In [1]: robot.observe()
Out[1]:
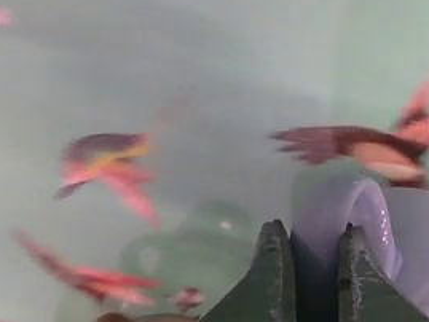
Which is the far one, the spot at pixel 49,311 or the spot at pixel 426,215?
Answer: The spot at pixel 49,311 is the more distant one.
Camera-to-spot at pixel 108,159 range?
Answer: Close to 23.7 cm.
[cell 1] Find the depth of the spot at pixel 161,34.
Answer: Somewhere near 18.8 cm.
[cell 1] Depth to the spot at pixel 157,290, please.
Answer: About 30.2 cm.
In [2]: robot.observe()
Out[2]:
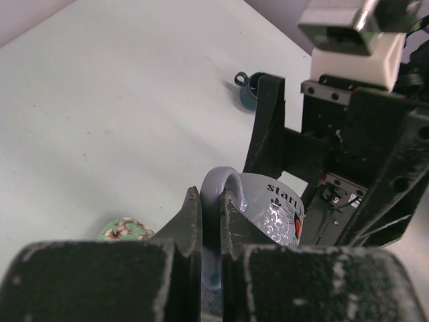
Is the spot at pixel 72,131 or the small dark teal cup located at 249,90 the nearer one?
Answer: The spot at pixel 72,131, I think.
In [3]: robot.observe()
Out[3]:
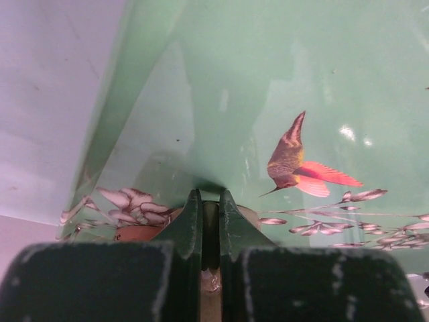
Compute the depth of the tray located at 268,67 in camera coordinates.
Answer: The tray located at 268,67 sits about 7.8 cm away.
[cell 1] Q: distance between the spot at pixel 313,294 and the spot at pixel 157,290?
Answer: My estimate is 21.1 cm.
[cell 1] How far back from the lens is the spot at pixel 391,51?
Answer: About 17.1 cm.
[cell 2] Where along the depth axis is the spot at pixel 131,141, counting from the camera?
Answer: I'd estimate 54.5 cm.
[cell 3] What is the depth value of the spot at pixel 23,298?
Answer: Estimated at 3.1 cm.
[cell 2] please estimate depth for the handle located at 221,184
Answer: The depth is 13.6 cm.
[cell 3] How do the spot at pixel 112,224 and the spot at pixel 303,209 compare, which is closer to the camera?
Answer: Pretty sure it's the spot at pixel 303,209.
